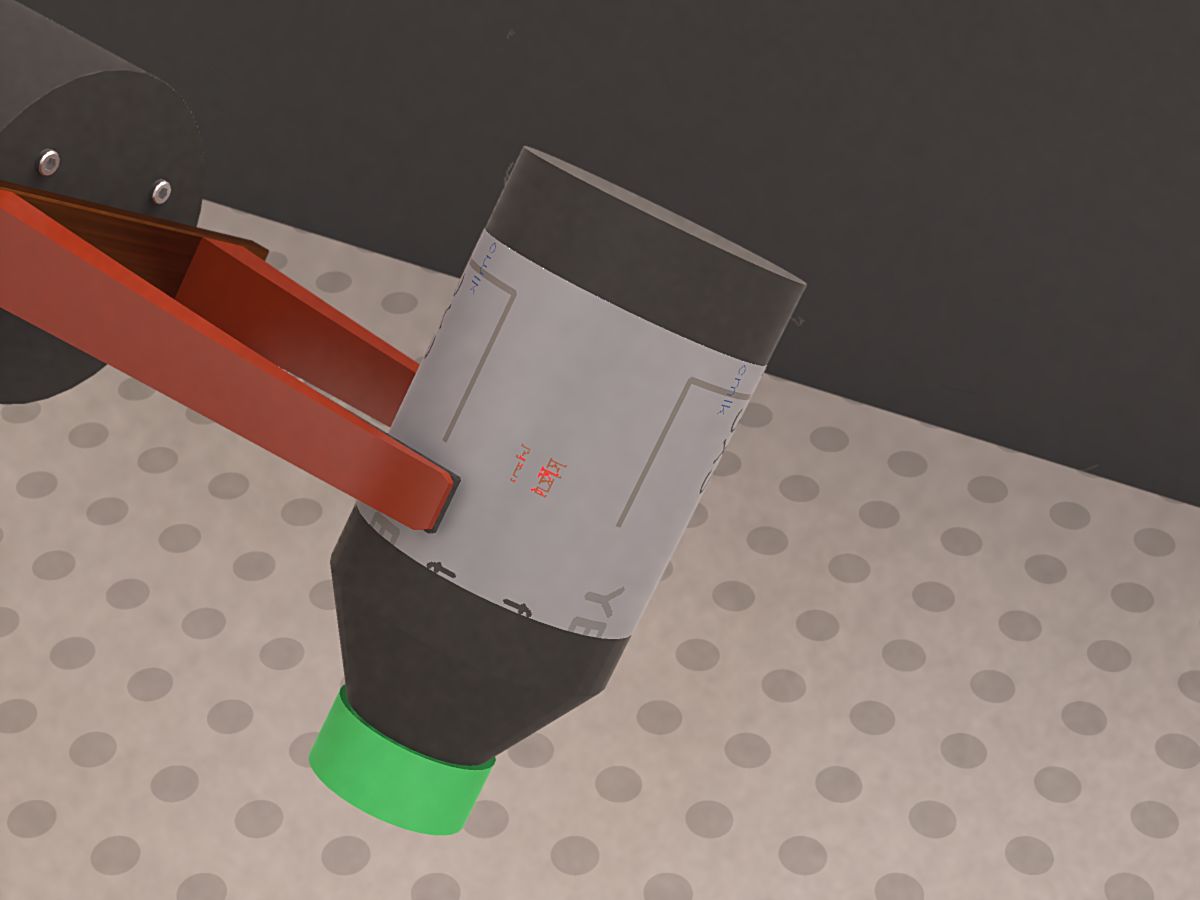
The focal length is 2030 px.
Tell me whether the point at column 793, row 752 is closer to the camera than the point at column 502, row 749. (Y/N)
N.
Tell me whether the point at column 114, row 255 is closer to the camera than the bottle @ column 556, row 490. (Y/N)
N.
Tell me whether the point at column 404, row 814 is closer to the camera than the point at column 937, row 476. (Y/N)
Y.
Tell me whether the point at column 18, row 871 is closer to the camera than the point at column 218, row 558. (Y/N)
Y.
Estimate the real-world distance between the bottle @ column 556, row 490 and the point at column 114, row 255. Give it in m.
0.121 m.
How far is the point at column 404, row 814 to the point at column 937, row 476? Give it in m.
0.316 m.
